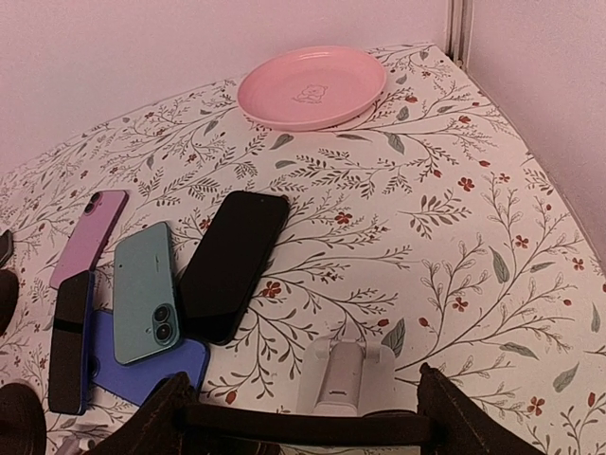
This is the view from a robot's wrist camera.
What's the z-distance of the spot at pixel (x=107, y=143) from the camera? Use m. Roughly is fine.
0.46 m
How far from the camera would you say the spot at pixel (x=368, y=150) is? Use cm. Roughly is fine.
33 cm
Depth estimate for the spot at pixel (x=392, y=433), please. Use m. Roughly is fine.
0.06 m
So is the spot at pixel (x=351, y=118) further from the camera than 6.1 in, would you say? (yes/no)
Yes
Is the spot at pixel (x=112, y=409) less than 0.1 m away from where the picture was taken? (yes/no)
No
